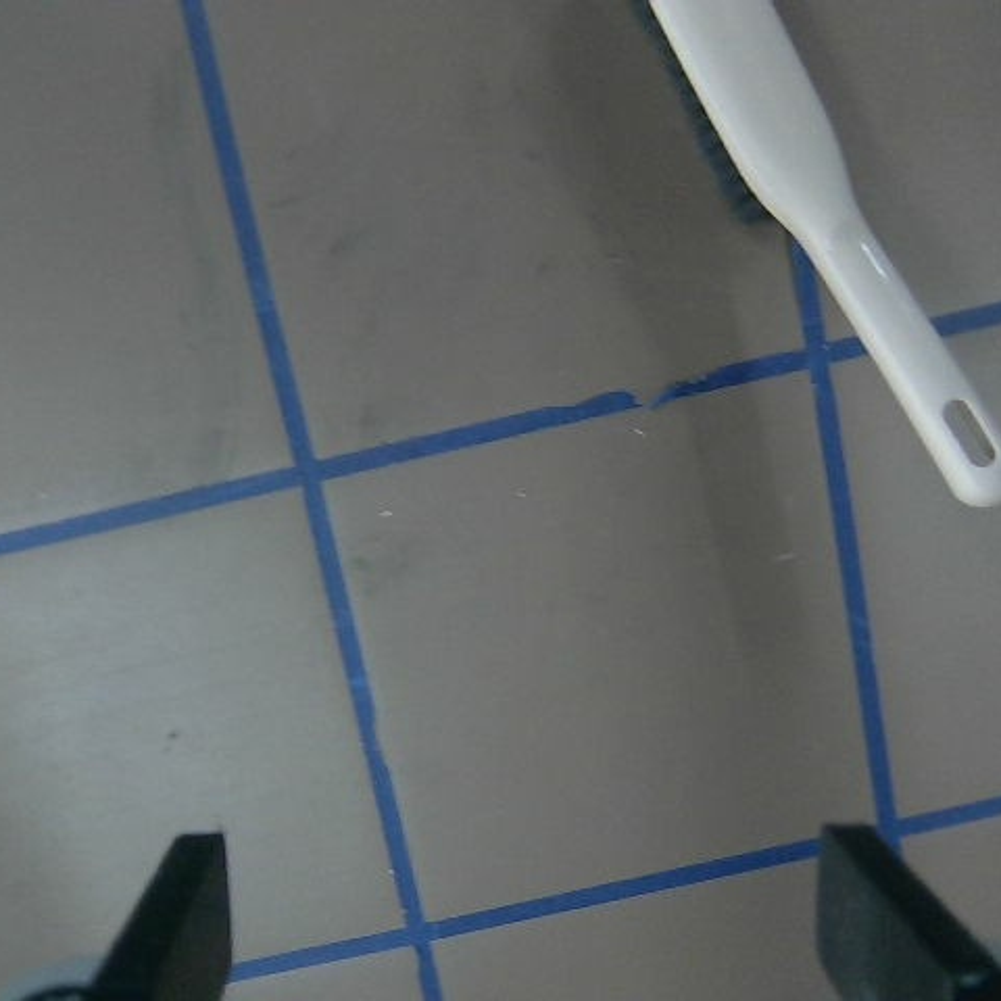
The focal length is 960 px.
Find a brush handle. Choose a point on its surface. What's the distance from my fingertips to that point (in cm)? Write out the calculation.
Where the fingertips would meet: pixel (520, 856), depth ≈ 16.0 cm
Brush handle: pixel (958, 432), depth ≈ 36.9 cm
Ahead = object depth - fingertip depth = 36.9 - 16.0 = 20.9 cm
Right of the fingertips ≈ 18.2 cm
Down from the fingertips ≈ -8.4 cm
Straight-line distance = √(ahead² + right² + down²) = √(20.9² + 18.2² + (-8.4)²) = 29.0 cm
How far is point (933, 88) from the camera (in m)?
0.42
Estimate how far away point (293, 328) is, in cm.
43.8
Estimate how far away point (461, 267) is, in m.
0.43
